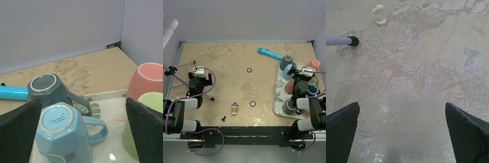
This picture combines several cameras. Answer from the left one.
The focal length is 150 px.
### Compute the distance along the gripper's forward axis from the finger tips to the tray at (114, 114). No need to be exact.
4 inches

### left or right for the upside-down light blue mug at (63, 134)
Left

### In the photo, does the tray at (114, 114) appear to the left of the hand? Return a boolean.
False

